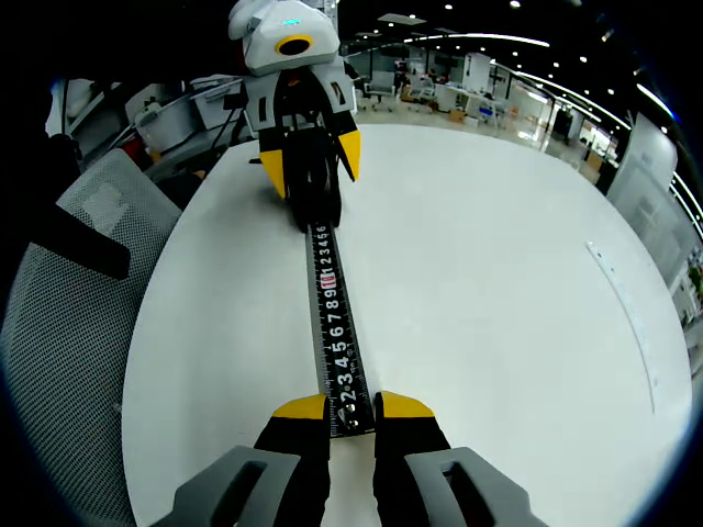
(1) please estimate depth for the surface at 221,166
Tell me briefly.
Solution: The surface at 221,166 lies at roughly 34.8 centimeters from the camera.
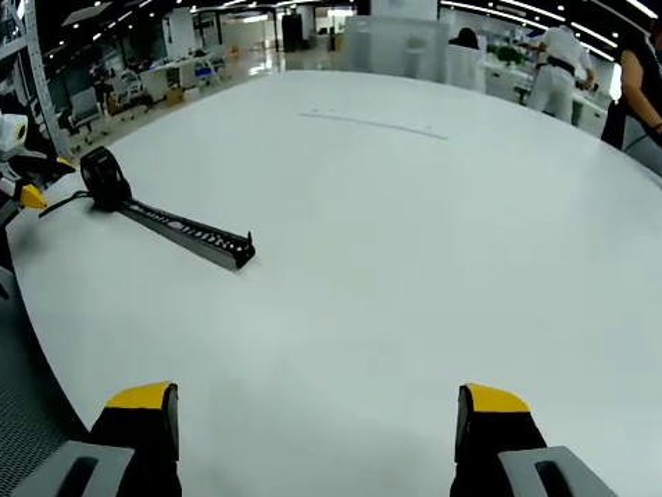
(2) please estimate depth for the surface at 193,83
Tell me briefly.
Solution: The surface at 193,83 lies at roughly 382.5 centimeters from the camera.
